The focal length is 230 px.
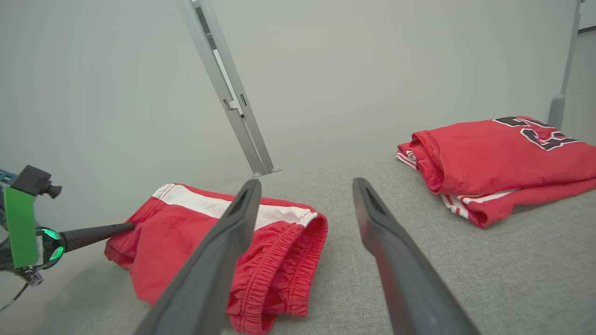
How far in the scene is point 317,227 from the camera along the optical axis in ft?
0.754

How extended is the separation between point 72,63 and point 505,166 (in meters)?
1.021

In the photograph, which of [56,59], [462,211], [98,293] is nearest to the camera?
[462,211]

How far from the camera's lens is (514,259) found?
189mm

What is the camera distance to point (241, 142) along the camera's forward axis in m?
0.757

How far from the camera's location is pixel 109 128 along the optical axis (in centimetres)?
73.7

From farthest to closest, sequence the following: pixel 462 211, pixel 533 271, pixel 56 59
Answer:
pixel 56 59, pixel 462 211, pixel 533 271

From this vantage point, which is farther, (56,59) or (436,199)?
(56,59)

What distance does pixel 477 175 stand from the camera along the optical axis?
245 mm

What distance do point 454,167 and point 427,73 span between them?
521mm

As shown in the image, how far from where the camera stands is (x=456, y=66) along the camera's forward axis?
64.1 centimetres

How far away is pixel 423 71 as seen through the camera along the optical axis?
2.129 feet

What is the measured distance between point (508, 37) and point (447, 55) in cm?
17.3

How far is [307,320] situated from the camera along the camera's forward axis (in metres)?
0.196

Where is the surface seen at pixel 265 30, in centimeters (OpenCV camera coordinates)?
(-8.3, -36.7, 61.0)

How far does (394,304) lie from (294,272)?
0.481 ft

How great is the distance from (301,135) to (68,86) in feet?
2.400

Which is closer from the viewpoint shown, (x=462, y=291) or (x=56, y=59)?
(x=462, y=291)

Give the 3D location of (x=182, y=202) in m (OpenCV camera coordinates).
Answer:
(-0.179, 0.055, 0.362)

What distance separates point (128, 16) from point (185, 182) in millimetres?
517

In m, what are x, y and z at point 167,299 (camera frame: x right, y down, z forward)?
(-0.032, 0.033, 0.057)

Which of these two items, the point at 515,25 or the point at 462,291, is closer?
the point at 462,291

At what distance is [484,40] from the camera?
0.609 meters
